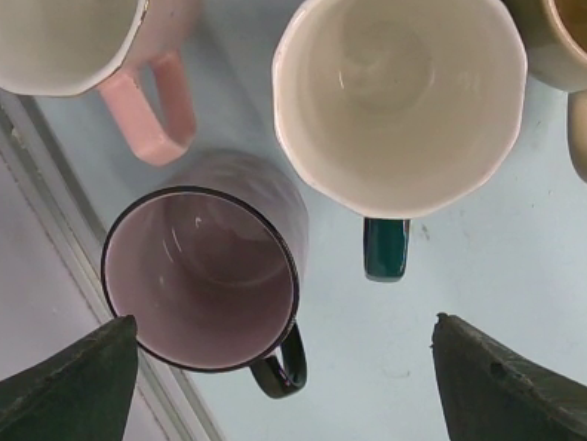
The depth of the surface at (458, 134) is 216 millimeters.
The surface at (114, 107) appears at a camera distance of 215 millimeters.
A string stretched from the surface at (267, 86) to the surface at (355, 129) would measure 54 millimeters.
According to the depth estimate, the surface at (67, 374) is 103 millimeters from the camera.
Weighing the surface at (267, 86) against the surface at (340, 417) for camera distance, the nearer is the surface at (267, 86).
